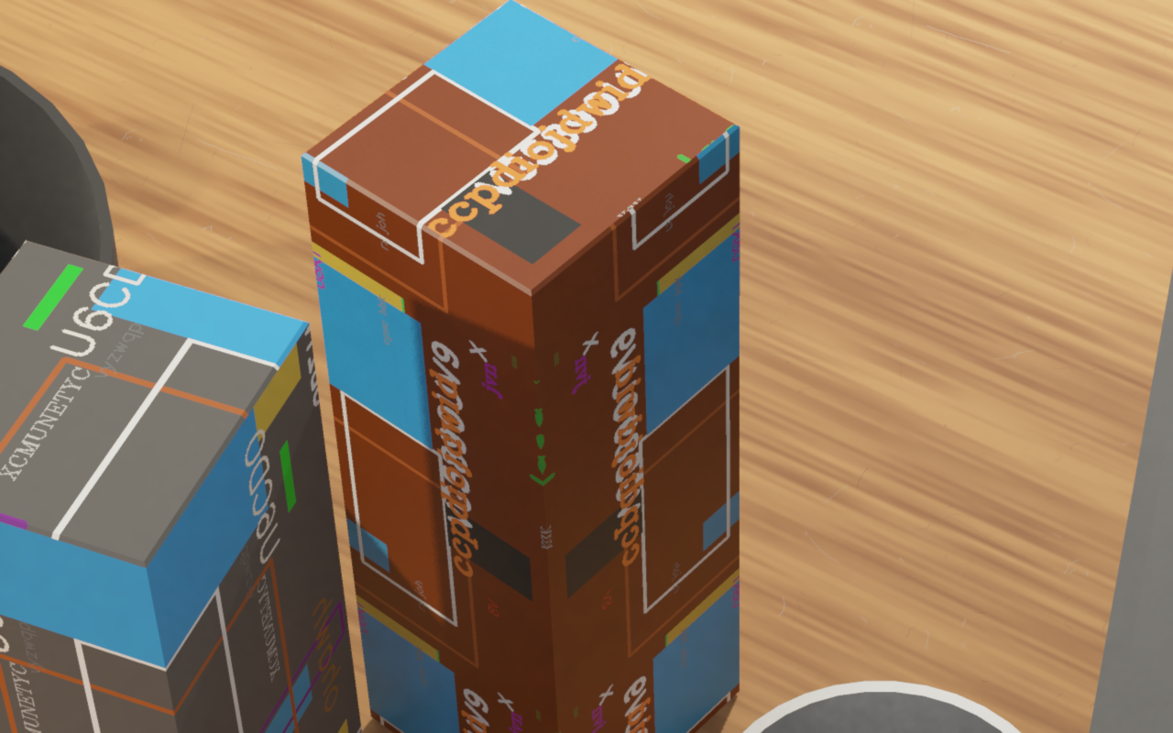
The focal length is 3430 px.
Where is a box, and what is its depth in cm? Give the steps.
Location: (535, 388)
Opposite edges: (327, 366), (739, 366)
Size in pixels = 739 - 327 = 412 px
True size ≈ 9.6 cm
Distance from the camera = focal length * true size / size in pixels = 3430 * 9.6 / 412 = 79.9 cm
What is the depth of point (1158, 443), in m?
0.549
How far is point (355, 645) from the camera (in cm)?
90.6
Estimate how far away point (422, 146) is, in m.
0.745
